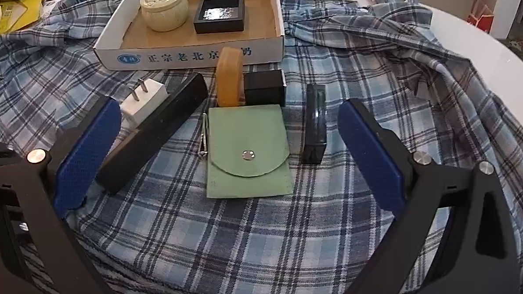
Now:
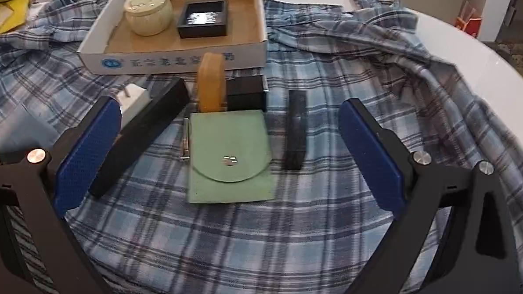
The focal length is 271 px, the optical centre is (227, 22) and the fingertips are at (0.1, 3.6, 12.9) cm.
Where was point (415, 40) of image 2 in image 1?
[430, 35]
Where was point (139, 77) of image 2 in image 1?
[156, 72]
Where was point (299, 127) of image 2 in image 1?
[317, 121]
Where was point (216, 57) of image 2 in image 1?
[234, 52]
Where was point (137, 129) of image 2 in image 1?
[155, 125]
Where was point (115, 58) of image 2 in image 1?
[131, 53]
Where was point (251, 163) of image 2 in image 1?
[269, 157]
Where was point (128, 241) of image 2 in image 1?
[144, 236]
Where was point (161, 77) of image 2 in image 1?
[178, 73]
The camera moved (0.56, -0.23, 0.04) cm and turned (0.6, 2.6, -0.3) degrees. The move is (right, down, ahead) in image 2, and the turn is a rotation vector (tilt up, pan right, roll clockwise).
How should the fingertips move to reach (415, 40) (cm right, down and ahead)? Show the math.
In image 1: (430, 35)
Lens distortion: too large to triangulate
Depth by eye ≈ 27.0 cm
Right of the camera ≈ 22.9 cm
Down from the camera ≈ 2.1 cm
Offset = (right, down, depth) - fingertips = (22.9, 2.1, 27.0) - (0.1, 3.6, 12.9) = (22.8, -1.5, 14.1) cm
Would the fingertips close on that exact spot? no
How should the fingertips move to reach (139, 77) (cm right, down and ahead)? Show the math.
In image 1: (156, 72)
Lens distortion: small
With the camera's turn undone = (156, 72) rotated by (-0.6, -2.6, 0.3) degrees = (142, 75)
Disparity in x = 142 - 139 = 3 px, too small to triangulate
Depth by eye ≈ 32.5 cm
Right of the camera ≈ -11.0 cm
Down from the camera ≈ 6.9 cm
Offset = (right, down, depth) - fingertips = (-11.0, 6.9, 32.5) - (0.1, 3.6, 12.9) = (-11.1, 3.3, 19.6) cm
Would the fingertips close on that exact spot? no
